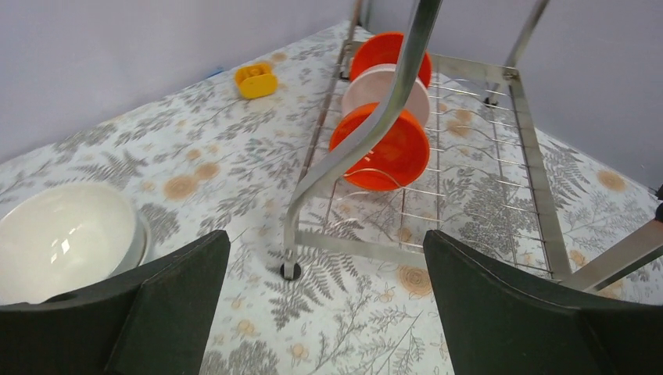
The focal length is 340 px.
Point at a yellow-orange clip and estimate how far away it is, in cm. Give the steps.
Location: (256, 82)
Edges: (237, 85), (275, 76)
Span in pixels = √((275 - 237)² + (85 - 76)²) = 39 px
Actual span ≈ 6.2 cm
Distance from the camera = focal length · actual span / span in pixels = 340 · 6.2 / 39 = 54.1 cm
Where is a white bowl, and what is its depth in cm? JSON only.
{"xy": [72, 232], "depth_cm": 31.3}
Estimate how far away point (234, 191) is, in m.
0.437
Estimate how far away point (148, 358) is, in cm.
8.3
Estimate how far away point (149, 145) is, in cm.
47.2
